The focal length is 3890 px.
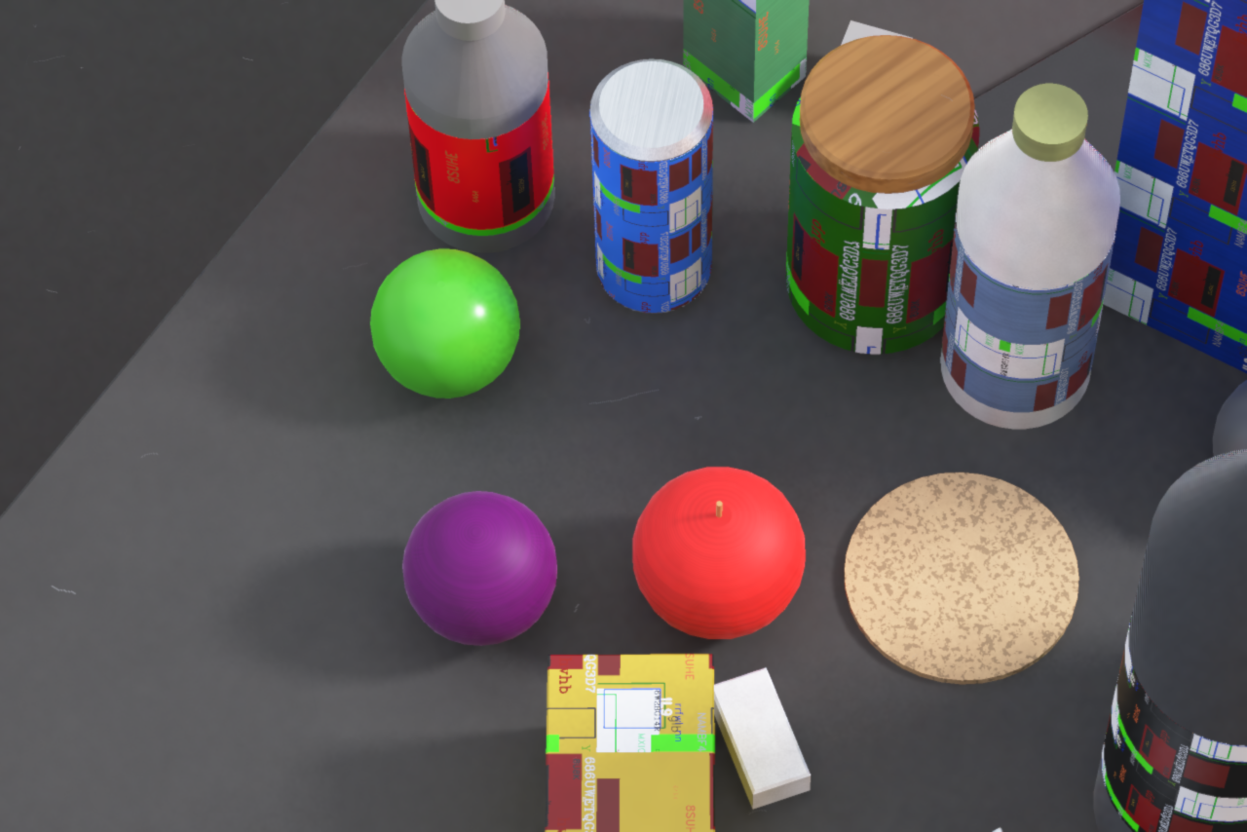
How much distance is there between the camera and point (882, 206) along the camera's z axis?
1.653m

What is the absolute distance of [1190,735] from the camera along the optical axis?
4.924 ft

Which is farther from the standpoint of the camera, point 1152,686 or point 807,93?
point 807,93

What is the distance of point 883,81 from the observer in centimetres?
166.2

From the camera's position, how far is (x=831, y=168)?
1.648 meters

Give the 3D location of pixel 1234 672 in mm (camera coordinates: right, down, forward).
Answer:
(227, 95, 1444)

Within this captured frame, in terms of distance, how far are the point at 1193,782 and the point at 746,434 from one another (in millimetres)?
304

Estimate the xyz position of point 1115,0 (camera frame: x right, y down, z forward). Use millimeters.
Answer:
(236, -199, 1860)

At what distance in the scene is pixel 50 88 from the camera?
2591 mm

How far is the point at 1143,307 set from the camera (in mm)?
1759

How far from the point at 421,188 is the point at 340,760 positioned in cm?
27.6

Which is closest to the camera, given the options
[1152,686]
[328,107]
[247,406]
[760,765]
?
[1152,686]

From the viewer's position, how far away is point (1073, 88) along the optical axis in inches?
71.88

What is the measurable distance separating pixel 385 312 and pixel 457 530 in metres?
0.121

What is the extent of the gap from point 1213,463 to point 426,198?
18.42 inches

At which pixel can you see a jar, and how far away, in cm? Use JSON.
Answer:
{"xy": [877, 192], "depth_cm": 164.8}

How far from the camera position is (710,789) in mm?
1583

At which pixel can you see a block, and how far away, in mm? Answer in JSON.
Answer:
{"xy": [760, 738], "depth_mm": 1652}

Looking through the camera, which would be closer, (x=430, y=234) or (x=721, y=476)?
(x=721, y=476)
